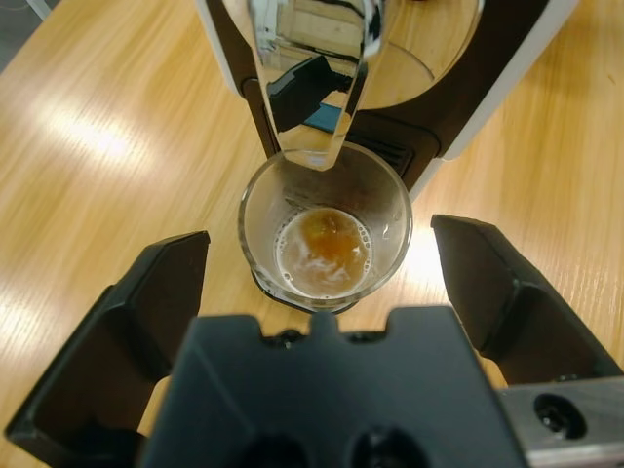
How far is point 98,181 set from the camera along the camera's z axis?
241 mm

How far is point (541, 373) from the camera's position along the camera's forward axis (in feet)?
0.232

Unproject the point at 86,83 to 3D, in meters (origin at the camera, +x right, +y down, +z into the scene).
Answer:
(-0.218, -0.159, 0.266)

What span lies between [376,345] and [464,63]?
3.16 inches

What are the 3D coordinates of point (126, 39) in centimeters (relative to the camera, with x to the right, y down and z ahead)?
(-19.0, -21.0, 27.9)

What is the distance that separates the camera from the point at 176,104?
0.851 ft

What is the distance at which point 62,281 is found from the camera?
220mm

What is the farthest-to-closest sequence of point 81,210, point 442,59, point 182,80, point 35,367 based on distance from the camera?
point 182,80, point 81,210, point 35,367, point 442,59

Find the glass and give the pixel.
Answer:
[324, 235]

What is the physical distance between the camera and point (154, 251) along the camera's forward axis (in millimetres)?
89

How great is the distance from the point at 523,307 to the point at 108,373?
104 millimetres

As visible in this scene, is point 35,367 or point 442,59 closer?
point 442,59

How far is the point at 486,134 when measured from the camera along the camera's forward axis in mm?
252

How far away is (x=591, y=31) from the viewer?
0.284 m

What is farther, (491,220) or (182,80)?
(182,80)

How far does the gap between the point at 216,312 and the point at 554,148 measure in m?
0.313

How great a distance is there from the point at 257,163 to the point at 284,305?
0.399ft

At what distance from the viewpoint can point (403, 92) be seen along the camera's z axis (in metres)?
0.083
